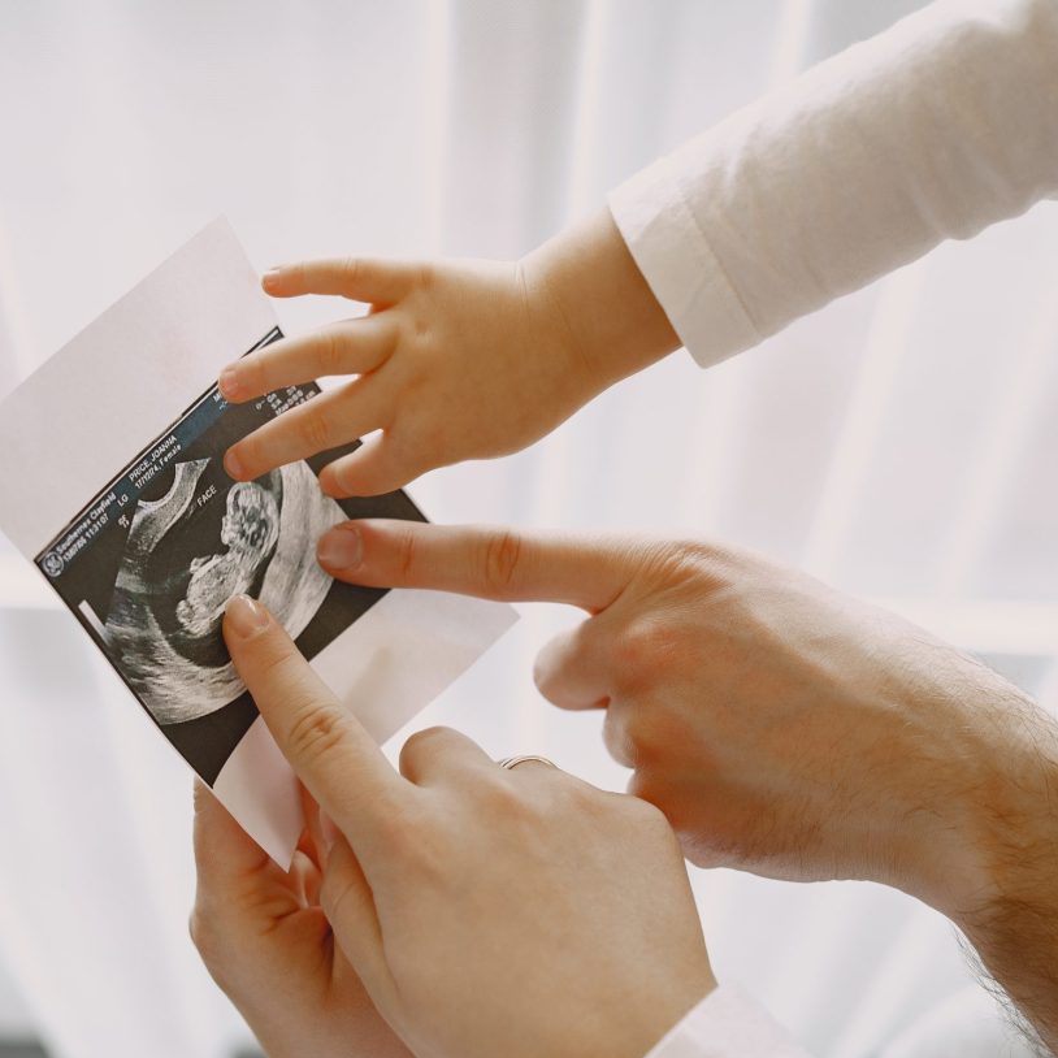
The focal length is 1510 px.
The ultrasound photo near [203, 563] is at a depth of 42.1 cm.
The white shirt cuff near [681, 265] is at a depth of 42.9 cm.
The spot at pixel [959, 576] is at a depth of 61.3 cm.
The spot at pixel [199, 498] is at a depth of 42.1 cm.
The spot at pixel [837, 735] is at a depth of 43.2 cm.
The spot at pixel [1049, 342] is at a depth of 54.2 cm.
